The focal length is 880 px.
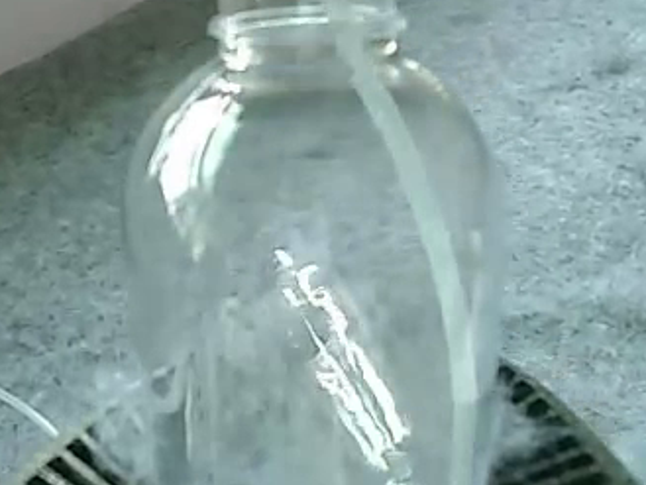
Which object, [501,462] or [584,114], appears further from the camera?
[584,114]

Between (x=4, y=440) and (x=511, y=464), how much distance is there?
0.222m

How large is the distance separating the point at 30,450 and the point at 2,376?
0.135ft

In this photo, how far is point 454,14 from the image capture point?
540 mm

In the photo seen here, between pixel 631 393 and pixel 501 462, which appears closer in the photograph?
pixel 501 462

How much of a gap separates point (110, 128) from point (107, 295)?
144 mm

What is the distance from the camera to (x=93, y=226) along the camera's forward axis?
0.386 metres

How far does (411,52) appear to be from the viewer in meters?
0.504

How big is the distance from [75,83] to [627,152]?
0.983ft

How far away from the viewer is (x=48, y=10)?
1.778 ft

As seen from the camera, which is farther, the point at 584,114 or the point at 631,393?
the point at 584,114

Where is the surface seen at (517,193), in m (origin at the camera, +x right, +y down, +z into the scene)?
(0.080, -0.020, 0.377)

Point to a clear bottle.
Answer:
(301, 315)

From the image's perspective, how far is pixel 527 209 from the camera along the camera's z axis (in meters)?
0.367

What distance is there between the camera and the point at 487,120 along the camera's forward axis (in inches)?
16.95

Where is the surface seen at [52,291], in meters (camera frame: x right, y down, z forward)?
(-0.109, 0.020, 0.349)

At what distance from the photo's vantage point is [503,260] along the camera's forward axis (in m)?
0.337

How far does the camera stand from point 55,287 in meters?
0.351
